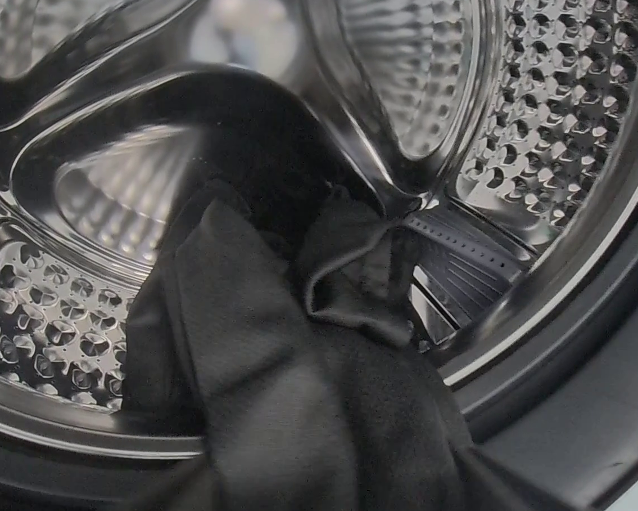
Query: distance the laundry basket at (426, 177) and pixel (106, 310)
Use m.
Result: I'd need a view that shows the laundry basket, and this one doesn't.
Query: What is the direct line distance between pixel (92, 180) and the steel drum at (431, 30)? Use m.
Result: 0.346 meters.
